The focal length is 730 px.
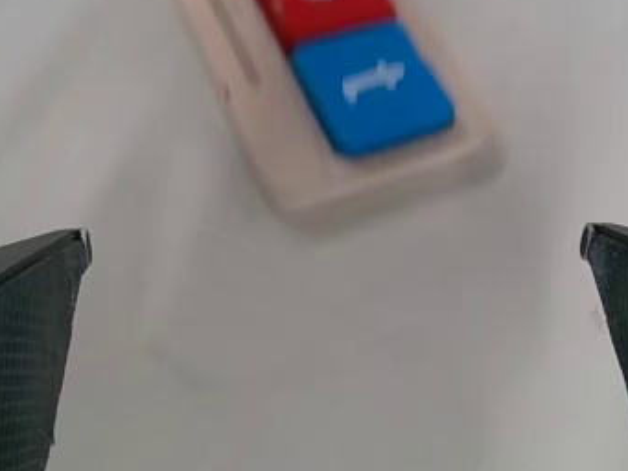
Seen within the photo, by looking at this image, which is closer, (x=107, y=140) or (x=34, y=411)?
(x=34, y=411)

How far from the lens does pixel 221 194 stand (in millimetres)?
180

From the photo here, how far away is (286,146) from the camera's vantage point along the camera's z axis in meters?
0.18

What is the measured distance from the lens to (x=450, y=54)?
0.20 meters

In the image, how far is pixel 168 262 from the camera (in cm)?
17.2

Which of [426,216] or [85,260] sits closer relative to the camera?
[85,260]

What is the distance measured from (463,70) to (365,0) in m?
0.03

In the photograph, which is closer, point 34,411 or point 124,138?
point 34,411

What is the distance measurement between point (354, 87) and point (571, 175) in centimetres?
6.0

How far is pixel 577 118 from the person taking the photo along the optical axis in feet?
0.63

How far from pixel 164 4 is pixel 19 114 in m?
0.05

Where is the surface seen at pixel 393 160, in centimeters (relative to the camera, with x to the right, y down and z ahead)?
(1.9, -1.9, 17.9)

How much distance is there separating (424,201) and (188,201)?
0.06 m

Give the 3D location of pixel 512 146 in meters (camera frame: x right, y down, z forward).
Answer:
(0.052, -0.023, 0.189)

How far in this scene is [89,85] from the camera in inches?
7.42

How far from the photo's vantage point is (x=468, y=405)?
160 millimetres

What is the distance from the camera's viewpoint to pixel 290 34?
0.18m

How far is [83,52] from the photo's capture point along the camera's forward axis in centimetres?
19.3

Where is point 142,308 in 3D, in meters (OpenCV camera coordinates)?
(-0.039, 0.017, 0.166)

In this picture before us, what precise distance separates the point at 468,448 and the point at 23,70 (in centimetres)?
14.4

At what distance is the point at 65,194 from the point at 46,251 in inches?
3.52
